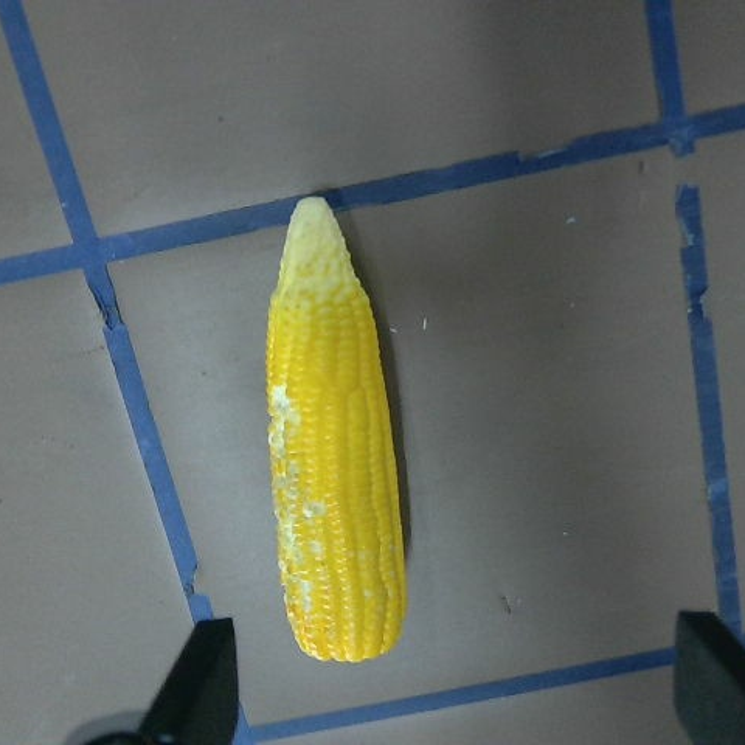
Question: Compute the depth of the corn near [336, 500] in camera coordinates.
A: 16.9 cm
B: 26.8 cm
C: 6.7 cm
D: 10.7 cm
Answer: B

Question: which way to nudge the arm for the corn near [336, 500], left or right
A: left
B: right
Answer: A

